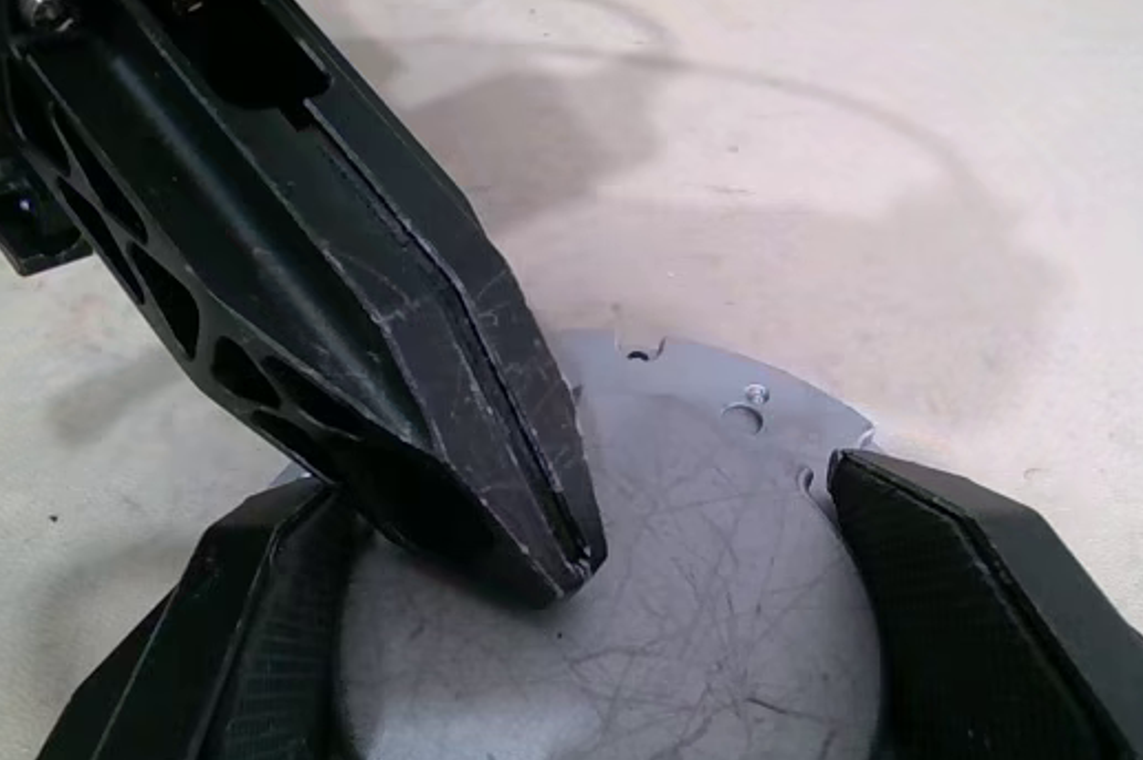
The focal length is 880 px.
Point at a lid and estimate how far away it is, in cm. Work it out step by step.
Location: (668, 721)
Endpoints: (341, 646), (878, 646)
Span in pixels = 878 - 341 = 537 px
Physical span ~ 5.4 cm
Distance from the camera = focal length * physical span / span in pixels = 880 * 5.4 / 537 = 8.8 cm
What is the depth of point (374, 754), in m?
0.083
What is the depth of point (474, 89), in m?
0.199
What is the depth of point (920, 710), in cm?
7.8
